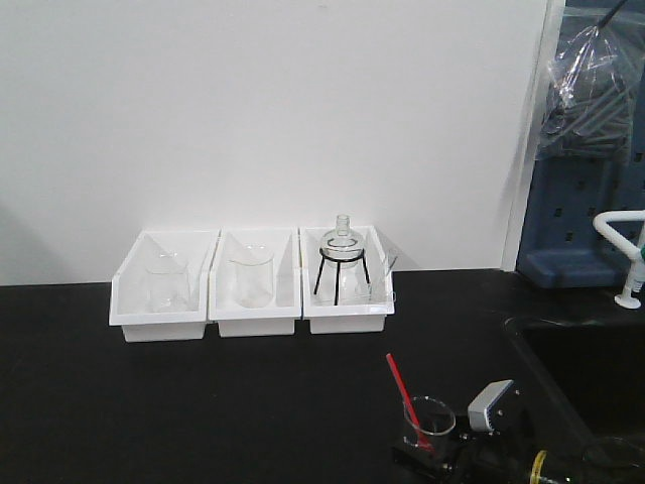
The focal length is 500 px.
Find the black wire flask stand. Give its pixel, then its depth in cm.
(337, 274), 103.7 cm
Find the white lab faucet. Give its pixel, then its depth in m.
(627, 299), 0.945 m
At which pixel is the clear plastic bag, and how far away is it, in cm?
(590, 106), 87.7 cm
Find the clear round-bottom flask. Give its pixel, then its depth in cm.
(343, 248), 89.5 cm
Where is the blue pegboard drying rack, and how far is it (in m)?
(562, 247), 1.060 m
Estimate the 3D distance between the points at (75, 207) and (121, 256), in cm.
13.1
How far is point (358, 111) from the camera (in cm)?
93.1
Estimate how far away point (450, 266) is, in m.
1.07
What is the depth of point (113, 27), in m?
0.85
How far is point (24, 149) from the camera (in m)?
0.91
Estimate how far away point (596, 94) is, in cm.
87.7
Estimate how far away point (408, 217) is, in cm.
102.6
